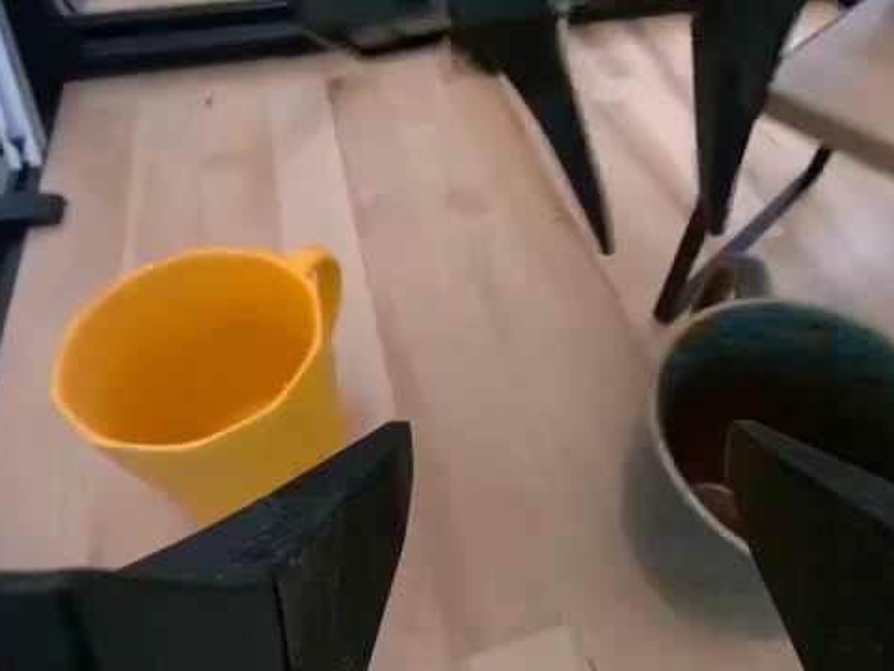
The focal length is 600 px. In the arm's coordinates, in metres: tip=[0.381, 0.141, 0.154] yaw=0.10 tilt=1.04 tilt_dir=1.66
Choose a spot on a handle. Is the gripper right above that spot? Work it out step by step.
Handle: at (321, 260)
Going straight down, the gripper lands at: (539, 652)
Offset right in the image ≈ -0.096 m
Offset up in the image ≈ 0.137 m
Image right, in the arm's axes = (cos(yaw), sin(yaw)) = (cos(0.10), sin(0.10)) = (0.995, 0.100)
Image up, in the arm's axes = (-sin(yaw), cos(yaw)) = (-0.100, 0.995)
Move = offset right × image right + offset up × image up = -0.096 × (0.995, 0.100) + 0.137 × (-0.100, 0.995) = (-0.109, 0.127) m
New position = tip + move = (0.381, 0.141) + (-0.109, 0.127) = (0.272, 0.268) m
Length of the move = √((-0.109)² + 0.127²) = 0.167 m
Lined up (within 0.02 m)? 0.167 ≥ 0.02, so no
